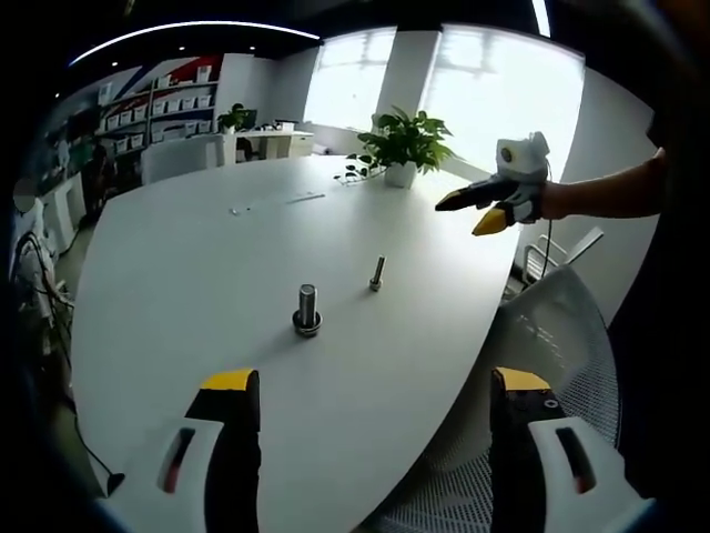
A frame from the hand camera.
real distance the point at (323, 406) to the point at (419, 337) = 17 centimeters
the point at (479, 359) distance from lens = 31 centimeters
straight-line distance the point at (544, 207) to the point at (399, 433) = 36 centimeters
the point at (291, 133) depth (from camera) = 261 centimeters
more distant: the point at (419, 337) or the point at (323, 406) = the point at (419, 337)
